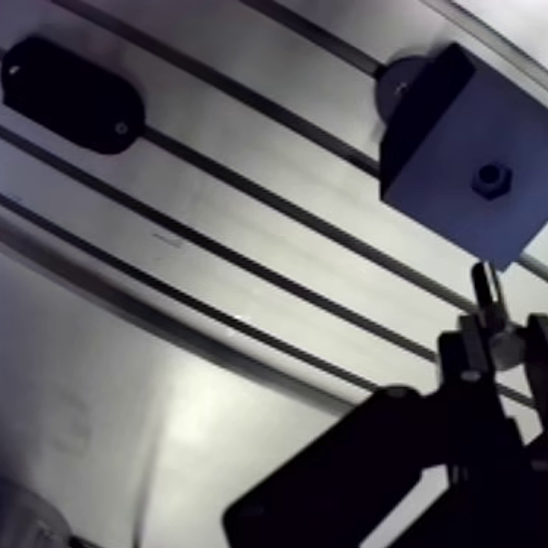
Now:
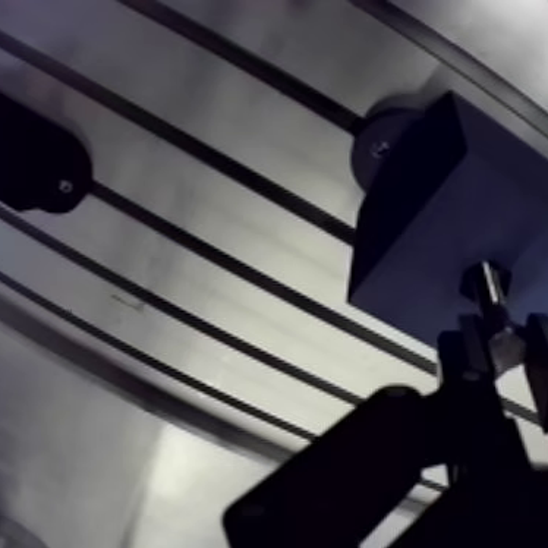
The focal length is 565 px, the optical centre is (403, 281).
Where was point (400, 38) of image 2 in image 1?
[414, 0]
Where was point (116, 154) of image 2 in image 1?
[168, 100]
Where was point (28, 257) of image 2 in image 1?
[74, 201]
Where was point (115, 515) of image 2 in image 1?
[136, 469]
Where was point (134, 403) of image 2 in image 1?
[165, 339]
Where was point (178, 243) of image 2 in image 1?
[218, 179]
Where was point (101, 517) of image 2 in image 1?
[122, 474]
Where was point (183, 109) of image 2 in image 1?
[231, 58]
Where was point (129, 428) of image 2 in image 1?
[158, 368]
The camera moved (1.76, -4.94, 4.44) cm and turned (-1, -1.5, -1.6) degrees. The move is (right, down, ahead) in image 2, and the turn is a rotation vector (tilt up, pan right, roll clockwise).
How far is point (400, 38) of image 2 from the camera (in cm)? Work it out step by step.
In image 1: (414, 0)
Lens distortion: too large to triangulate
Estimated depth: about 21.8 cm
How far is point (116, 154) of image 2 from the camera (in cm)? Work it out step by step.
In image 1: (168, 100)
Lens distortion: too large to triangulate
Estimated depth: about 24.6 cm
